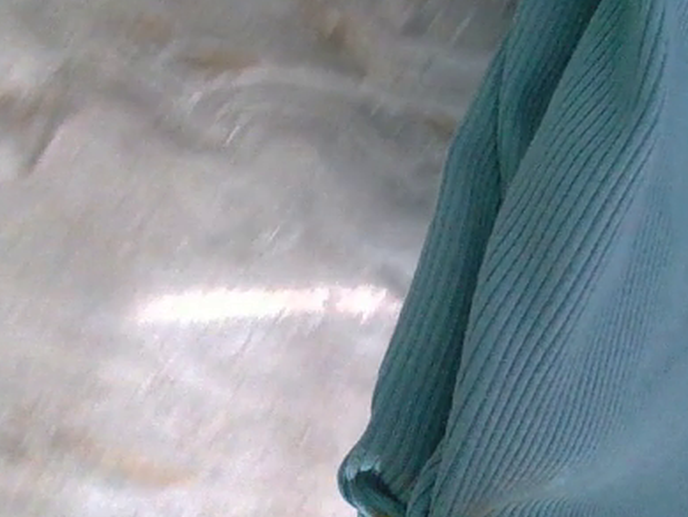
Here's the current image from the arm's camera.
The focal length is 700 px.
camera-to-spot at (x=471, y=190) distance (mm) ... 121
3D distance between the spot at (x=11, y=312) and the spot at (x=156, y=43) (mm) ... 68
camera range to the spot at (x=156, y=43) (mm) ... 138
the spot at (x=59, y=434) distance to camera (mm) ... 174
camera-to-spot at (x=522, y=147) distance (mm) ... 119
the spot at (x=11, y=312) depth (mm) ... 158
